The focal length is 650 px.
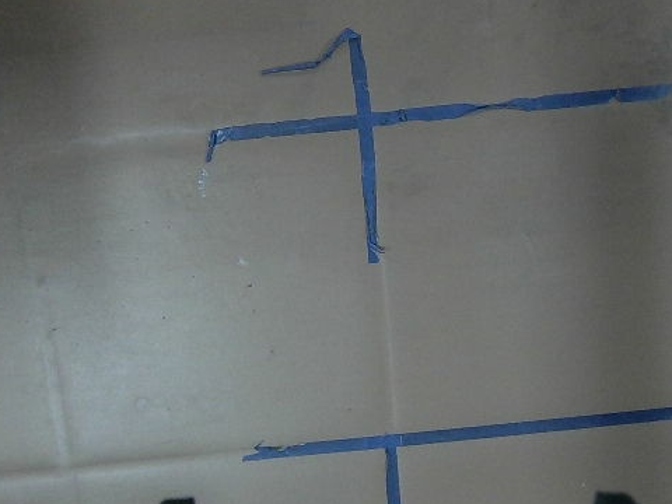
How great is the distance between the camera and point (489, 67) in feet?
1.496

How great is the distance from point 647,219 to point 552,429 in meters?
0.173

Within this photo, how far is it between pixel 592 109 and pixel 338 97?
18.1 cm

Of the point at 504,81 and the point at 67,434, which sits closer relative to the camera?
the point at 504,81

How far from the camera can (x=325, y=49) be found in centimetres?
45.4

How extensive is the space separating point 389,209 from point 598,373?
0.665 ft

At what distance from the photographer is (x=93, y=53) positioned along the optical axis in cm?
45.5

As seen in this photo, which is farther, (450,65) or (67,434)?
(67,434)

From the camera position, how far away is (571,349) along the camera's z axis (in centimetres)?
48.3

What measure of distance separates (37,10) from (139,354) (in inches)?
9.89

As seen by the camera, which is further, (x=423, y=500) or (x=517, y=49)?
(x=423, y=500)

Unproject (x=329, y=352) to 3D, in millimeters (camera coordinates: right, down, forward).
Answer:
(-5, 75, 483)

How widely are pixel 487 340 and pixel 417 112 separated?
17.6cm

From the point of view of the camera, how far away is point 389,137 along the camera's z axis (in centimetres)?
46.2

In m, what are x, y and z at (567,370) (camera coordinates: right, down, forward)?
(0.176, 0.090, 0.485)

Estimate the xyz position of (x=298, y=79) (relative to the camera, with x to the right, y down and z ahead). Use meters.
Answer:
(-0.026, -0.121, 0.457)

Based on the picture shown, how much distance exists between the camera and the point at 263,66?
1.496 feet

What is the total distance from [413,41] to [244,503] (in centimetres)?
36.7

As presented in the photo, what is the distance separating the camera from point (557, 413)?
1.606ft

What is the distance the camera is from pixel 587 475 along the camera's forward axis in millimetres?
497

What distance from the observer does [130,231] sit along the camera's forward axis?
1.545 feet
